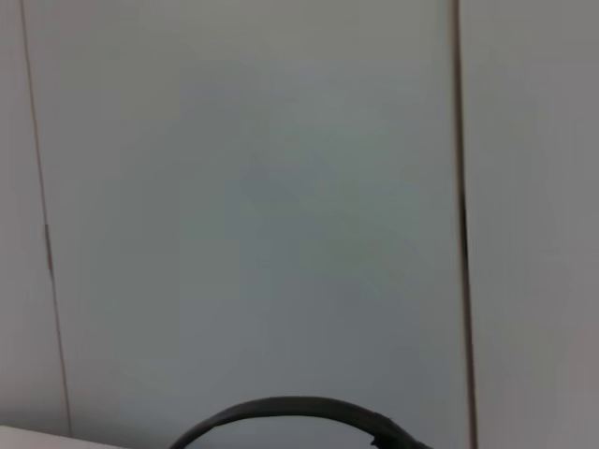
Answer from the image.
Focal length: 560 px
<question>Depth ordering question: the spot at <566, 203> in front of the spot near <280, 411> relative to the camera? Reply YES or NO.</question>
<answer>YES</answer>
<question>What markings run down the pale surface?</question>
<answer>Thin, dark brownish lines run down it from top to bottom, one on the left and one on the right.</answer>
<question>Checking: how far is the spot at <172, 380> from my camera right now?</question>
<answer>Around 50.7cm</answer>
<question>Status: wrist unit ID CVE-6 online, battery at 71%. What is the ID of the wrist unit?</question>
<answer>The wrist unit's ID is CVE-6.</answer>
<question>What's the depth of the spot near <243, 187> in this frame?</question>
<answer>Around 44.9cm</answer>
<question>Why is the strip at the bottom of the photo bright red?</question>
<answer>It isn't red; it's dark, nearly black.</answer>
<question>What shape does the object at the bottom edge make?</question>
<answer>A curved arch</answer>
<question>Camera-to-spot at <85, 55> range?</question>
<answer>Around 49.7cm</answer>
